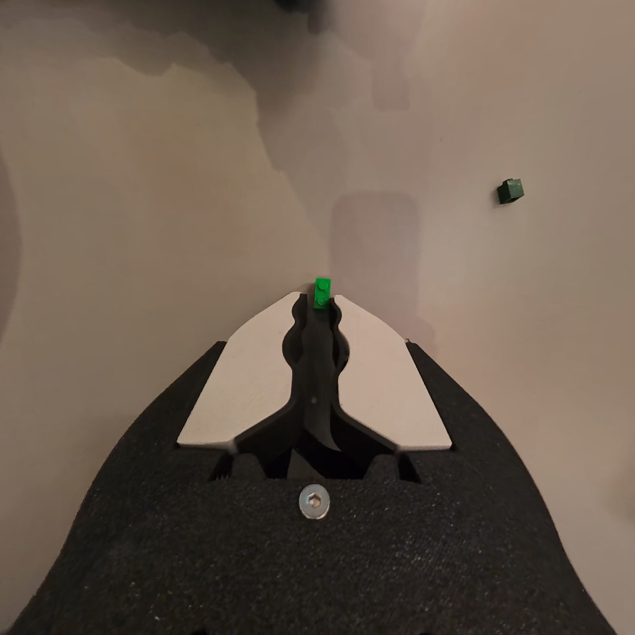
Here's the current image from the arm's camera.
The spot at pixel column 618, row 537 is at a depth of 142 millimetres.
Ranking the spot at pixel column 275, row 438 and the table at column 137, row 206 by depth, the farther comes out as the table at column 137, row 206.
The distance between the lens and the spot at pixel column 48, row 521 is 135 millimetres.
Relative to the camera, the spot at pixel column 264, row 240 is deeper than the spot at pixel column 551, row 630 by 112 millimetres.
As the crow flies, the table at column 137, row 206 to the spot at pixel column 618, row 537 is 316 millimetres.
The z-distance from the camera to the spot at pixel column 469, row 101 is 157 millimetres.
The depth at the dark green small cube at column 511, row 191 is 145 millimetres.
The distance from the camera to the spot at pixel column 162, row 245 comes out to 146 millimetres.
